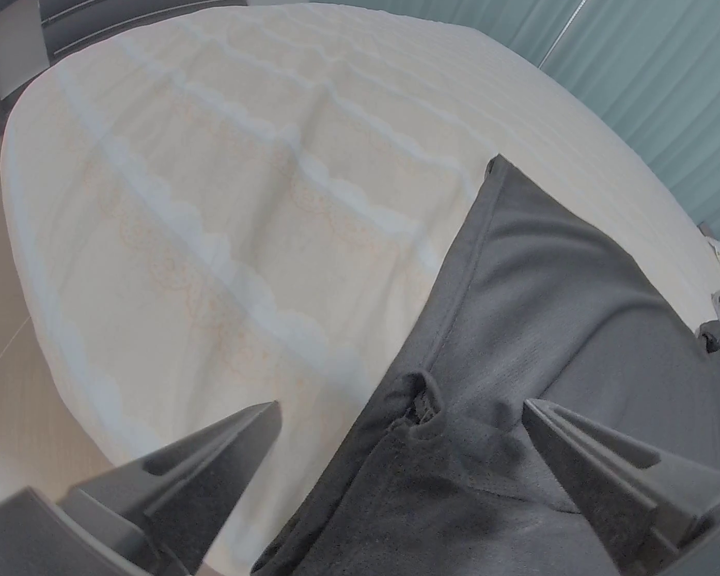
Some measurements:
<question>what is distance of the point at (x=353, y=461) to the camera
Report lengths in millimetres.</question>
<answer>Approximately 90 millimetres.</answer>
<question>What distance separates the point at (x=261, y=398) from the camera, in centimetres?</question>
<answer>Approximately 9.6 centimetres.</answer>
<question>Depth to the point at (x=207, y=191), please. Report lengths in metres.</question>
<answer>Approximately 0.127 metres.</answer>
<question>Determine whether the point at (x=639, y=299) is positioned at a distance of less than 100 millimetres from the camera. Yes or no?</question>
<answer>No.</answer>
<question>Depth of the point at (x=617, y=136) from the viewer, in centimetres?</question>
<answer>Approximately 65.9 centimetres.</answer>
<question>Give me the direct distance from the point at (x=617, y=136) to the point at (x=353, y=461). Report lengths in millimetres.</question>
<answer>Approximately 1327 millimetres.</answer>
